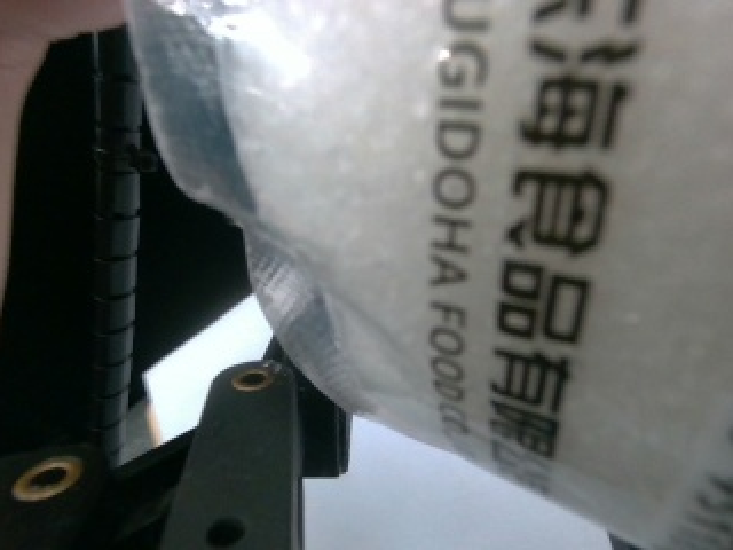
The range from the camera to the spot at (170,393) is 14 in.
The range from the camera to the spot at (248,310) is 15 in.
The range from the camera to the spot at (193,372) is 14 in.
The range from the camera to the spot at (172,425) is 13 in.
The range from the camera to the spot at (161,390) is 14 in.
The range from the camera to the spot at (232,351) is 14 in.
